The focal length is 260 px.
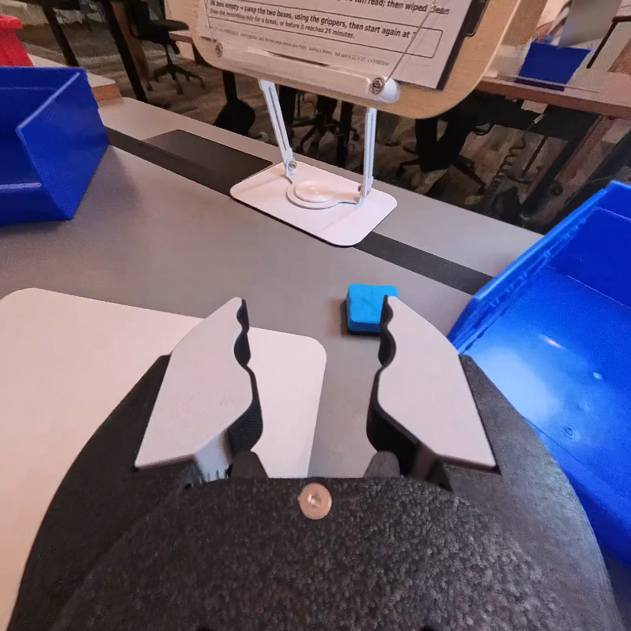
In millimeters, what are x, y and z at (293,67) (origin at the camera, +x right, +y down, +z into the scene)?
(-21, -240, 256)

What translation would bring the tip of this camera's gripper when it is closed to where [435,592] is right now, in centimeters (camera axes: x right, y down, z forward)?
(1.8, 5.0, -10.5)

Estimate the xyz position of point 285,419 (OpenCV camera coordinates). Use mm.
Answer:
(-23, 80, 204)

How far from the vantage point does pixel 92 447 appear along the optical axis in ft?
0.20

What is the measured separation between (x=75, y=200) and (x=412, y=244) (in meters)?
0.46

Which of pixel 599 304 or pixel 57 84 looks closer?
pixel 599 304

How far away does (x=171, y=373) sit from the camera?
0.08 meters

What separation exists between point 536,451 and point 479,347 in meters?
0.22

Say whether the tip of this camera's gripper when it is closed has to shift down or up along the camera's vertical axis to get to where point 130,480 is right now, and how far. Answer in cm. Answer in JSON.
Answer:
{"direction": "down", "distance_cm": 4.3}

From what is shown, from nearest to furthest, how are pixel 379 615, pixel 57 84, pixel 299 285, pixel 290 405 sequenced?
pixel 379 615
pixel 290 405
pixel 299 285
pixel 57 84

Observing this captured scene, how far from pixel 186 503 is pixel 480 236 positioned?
444 millimetres

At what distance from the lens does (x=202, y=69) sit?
3952 millimetres

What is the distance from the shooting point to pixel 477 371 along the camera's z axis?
3.28 inches

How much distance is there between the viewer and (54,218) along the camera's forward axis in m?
0.34

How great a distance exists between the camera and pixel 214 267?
0.31m

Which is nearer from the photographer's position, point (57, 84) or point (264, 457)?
point (264, 457)

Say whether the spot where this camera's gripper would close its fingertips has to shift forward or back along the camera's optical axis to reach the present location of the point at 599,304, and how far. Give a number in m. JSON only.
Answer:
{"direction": "forward", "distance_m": 0.156}

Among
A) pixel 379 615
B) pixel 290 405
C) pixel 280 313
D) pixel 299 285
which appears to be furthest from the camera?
pixel 299 285

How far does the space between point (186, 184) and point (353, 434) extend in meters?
0.44

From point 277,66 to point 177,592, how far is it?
364 mm

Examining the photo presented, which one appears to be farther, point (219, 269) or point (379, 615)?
point (219, 269)

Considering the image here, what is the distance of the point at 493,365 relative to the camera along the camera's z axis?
9.56 inches

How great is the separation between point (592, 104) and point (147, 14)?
4078 millimetres

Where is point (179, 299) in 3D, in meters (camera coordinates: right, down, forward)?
(-0.140, -0.016, 0.273)

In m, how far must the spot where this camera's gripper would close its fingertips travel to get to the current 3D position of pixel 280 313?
0.13

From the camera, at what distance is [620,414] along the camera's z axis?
22.0 cm

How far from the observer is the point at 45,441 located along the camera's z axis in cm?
18.4
